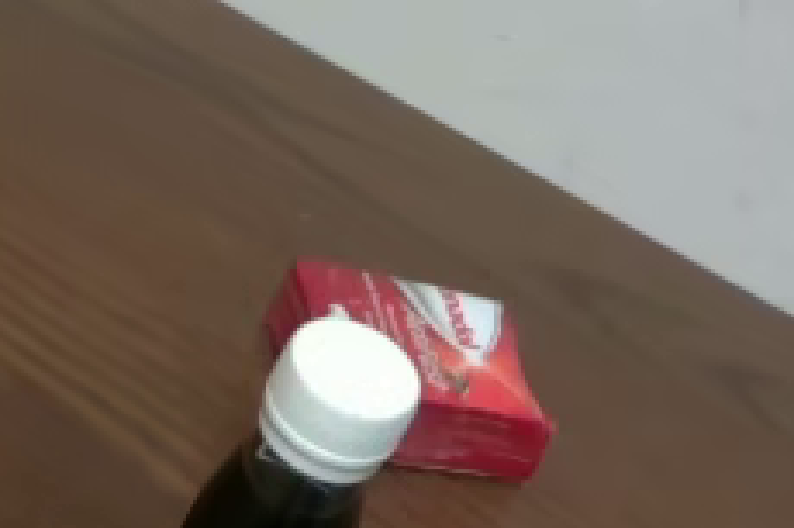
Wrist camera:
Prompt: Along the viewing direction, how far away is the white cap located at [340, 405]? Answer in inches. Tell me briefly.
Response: I'd estimate 8.5 in.

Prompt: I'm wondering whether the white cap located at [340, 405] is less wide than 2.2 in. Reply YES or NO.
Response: YES

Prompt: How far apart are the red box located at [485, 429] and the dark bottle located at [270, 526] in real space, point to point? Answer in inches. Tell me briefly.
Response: Close to 6.4 in.

